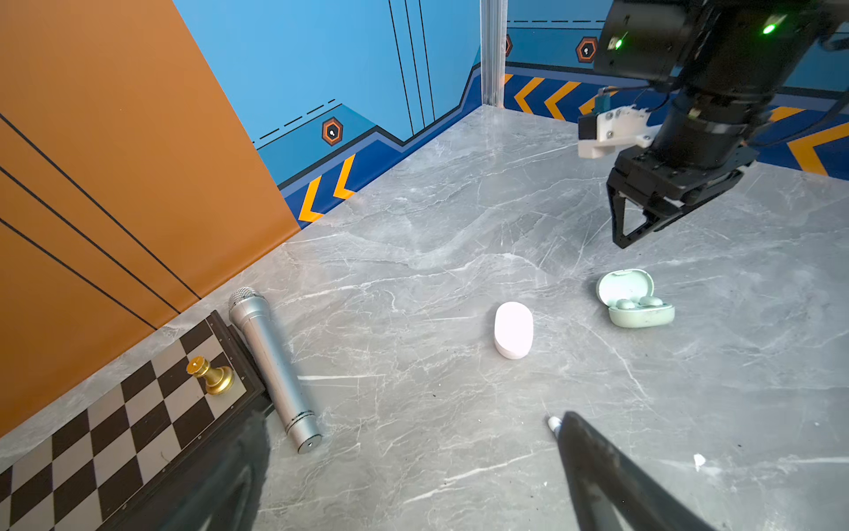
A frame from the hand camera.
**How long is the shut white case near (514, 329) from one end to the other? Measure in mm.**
61 mm.

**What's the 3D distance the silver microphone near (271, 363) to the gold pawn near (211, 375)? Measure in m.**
0.058 m.

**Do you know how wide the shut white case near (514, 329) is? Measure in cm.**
4.2 cm.

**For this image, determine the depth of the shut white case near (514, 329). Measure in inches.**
12.8 in.

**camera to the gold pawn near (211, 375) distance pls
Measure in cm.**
31.7 cm.

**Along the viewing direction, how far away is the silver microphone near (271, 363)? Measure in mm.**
346 mm.

